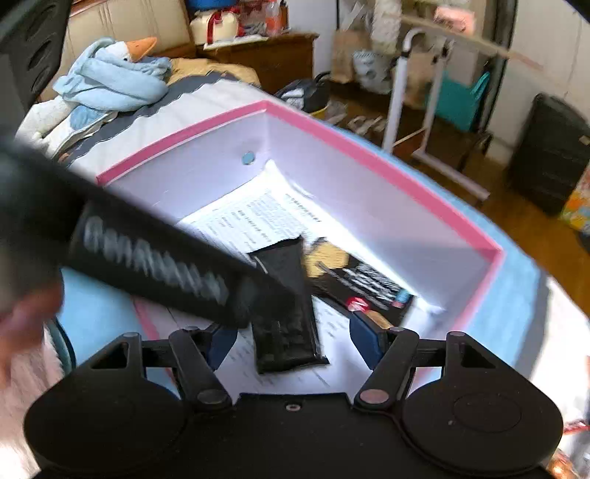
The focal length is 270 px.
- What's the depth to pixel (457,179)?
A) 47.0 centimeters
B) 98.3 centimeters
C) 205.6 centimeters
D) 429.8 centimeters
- B) 98.3 centimeters
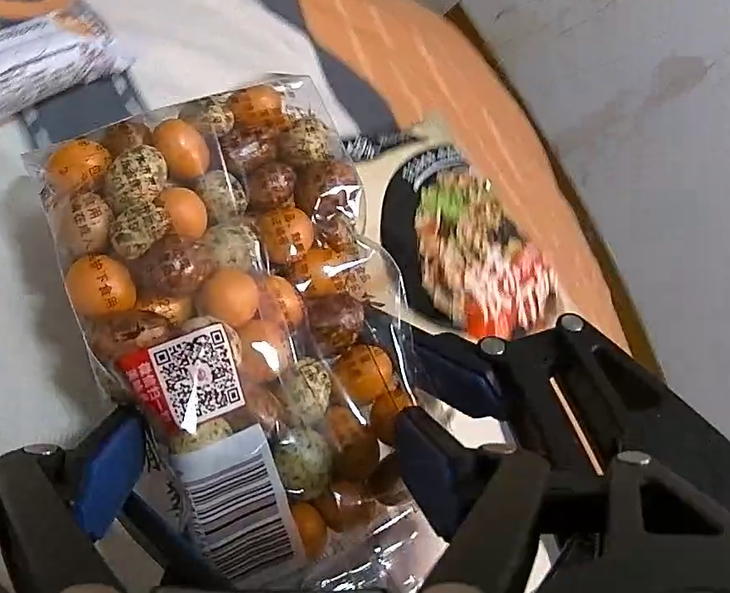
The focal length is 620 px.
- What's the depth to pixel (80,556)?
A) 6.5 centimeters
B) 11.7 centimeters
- A) 6.5 centimeters
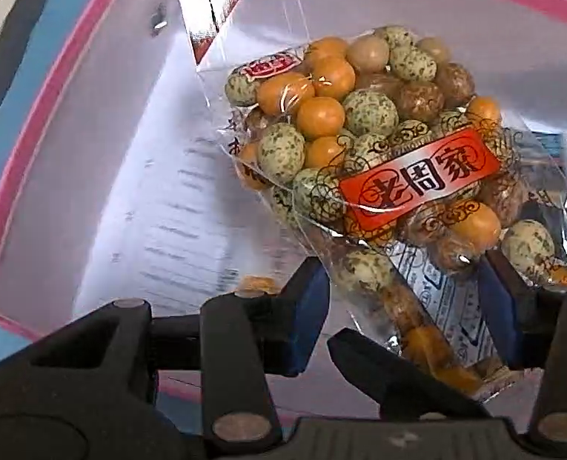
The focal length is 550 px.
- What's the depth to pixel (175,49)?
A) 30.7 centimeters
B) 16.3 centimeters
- A) 30.7 centimeters
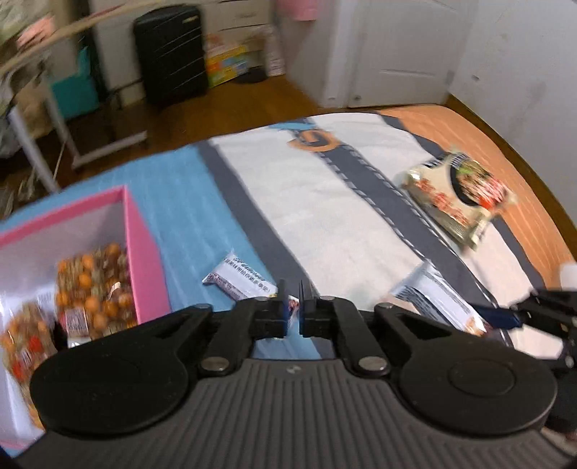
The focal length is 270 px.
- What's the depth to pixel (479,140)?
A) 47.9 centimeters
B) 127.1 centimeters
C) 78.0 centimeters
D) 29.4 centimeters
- A) 47.9 centimeters
